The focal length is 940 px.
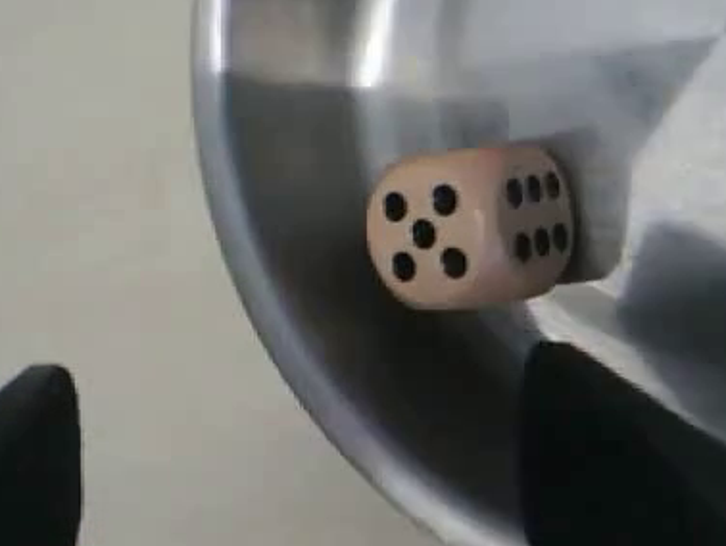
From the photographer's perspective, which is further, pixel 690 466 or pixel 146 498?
pixel 146 498

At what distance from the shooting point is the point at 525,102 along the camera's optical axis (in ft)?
0.644

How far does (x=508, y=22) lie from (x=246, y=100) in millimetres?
57

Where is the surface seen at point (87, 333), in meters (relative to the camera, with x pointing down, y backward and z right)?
(0.019, -0.283, -0.084)

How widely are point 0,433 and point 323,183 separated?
11.0 centimetres

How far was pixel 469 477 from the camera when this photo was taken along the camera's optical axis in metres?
0.169

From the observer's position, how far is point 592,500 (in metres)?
0.102

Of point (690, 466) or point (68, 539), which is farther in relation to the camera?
point (68, 539)

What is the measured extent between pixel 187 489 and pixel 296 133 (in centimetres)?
11.9

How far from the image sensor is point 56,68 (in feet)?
0.930

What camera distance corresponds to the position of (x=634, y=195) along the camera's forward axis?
18.6cm

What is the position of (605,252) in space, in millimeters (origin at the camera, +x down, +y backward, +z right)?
(-4, -190, 46)

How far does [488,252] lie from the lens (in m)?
0.171

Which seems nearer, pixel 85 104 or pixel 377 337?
pixel 377 337

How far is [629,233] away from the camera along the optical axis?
0.187m

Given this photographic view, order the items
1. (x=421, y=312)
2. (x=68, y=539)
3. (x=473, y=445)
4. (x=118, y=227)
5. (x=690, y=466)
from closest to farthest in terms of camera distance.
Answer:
1. (x=690, y=466)
2. (x=68, y=539)
3. (x=473, y=445)
4. (x=421, y=312)
5. (x=118, y=227)

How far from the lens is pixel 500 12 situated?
0.646 ft

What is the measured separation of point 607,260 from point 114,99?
0.496ft

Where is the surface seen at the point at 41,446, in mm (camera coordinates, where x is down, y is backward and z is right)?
(19, -102, -35)

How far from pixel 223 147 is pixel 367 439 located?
0.203ft

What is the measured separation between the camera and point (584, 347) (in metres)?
0.192

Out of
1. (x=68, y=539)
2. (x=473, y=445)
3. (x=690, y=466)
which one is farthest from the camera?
(x=473, y=445)
